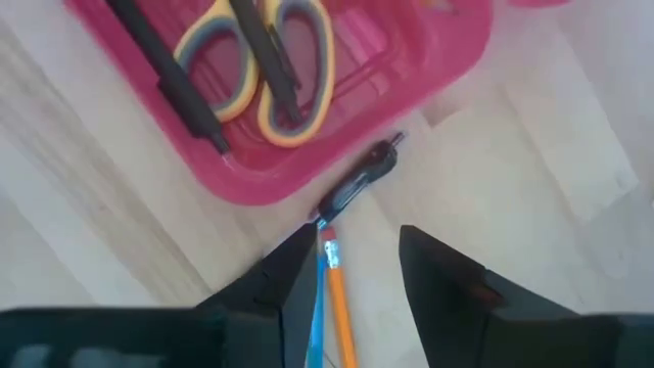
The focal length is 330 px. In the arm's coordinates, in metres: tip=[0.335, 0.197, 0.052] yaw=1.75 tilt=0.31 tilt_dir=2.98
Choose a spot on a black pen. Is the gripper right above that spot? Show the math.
Black pen: at (353, 186)
Where the gripper would land: (334, 212)
Offset right in the picture ≈ 0.011 m
Offset up in the picture ≈ 0.013 m
Picture right, in the arm's axes = (cos(yaw), sin(yaw)) = (cos(1.75), sin(1.75)) = (-0.178, 0.984)
Picture up, in the arm's axes = (-sin(yaw), cos(yaw)) = (-0.984, -0.178)
Move = offset right · picture right + offset up · picture up = 0.011 · (-0.178, 0.984) + 0.013 · (-0.984, -0.178) = (-0.015, 0.009) m
New position = tip + move = (0.335, 0.197) + (-0.015, 0.009) = (0.320, 0.206) m
Distance to move = √((-0.015)² + 0.009²) = 0.017 m
Lined up (within 0.02 m)? 0.017 < 0.02, so yes
